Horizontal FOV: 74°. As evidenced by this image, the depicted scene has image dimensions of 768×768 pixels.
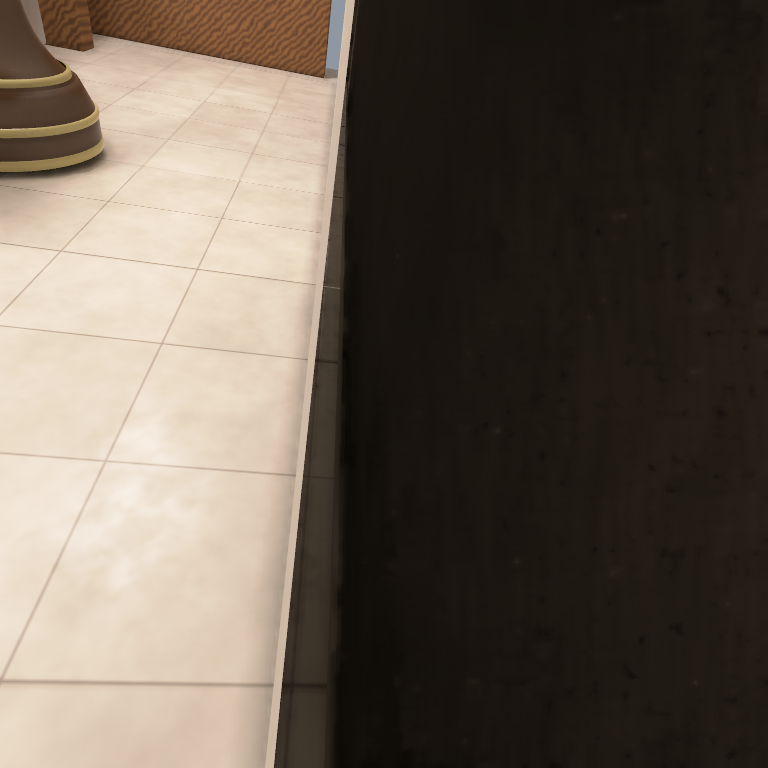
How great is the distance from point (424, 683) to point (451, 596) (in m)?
0.059

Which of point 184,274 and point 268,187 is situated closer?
point 184,274

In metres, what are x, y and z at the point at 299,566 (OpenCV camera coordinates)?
(-0.114, 0.246, 0.690)

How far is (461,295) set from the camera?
249 mm

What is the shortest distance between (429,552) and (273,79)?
10.716 feet

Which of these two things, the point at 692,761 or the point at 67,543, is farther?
the point at 67,543

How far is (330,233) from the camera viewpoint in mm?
1497

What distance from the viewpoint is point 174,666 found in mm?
572

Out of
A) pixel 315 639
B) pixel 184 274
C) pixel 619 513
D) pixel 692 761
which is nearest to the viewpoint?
pixel 692 761

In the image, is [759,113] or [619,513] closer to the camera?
[759,113]

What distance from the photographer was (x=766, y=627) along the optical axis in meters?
0.075

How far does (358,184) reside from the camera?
3.736ft

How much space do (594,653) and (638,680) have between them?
1.5 cm

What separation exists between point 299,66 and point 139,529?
3231 mm

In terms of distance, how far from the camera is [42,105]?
54.58 inches

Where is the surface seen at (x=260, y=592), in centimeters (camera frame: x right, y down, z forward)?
(-15.8, 26.6, 65.3)

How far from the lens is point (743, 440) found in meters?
0.082

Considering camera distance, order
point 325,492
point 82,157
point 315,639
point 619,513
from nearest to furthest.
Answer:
point 619,513 < point 315,639 < point 325,492 < point 82,157

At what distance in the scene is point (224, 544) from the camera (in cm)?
69.4

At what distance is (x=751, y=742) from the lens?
0.248 feet

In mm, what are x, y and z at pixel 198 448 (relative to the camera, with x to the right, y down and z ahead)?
(-294, 102, 811)

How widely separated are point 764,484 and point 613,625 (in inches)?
1.93

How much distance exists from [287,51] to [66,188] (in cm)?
221.4
